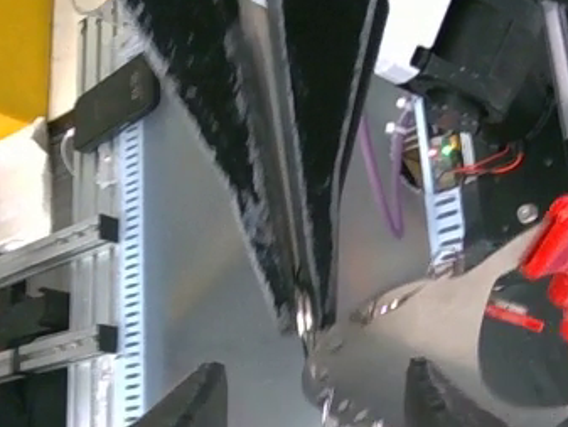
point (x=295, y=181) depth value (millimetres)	135
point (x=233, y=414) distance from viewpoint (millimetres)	658
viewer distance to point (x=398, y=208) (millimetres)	601
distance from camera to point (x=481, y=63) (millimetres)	448
